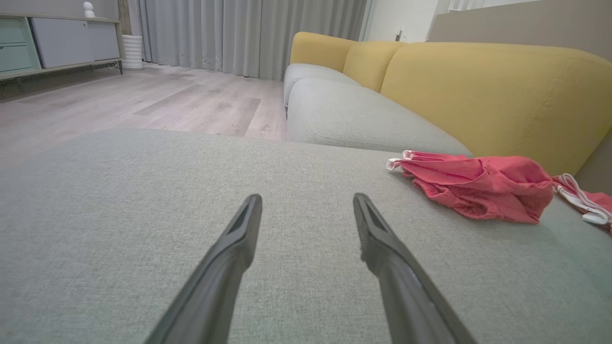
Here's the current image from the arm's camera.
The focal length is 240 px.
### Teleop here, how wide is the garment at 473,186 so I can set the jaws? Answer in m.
Looks like 0.075 m.

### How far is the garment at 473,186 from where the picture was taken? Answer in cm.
Its depth is about 27.8 cm.

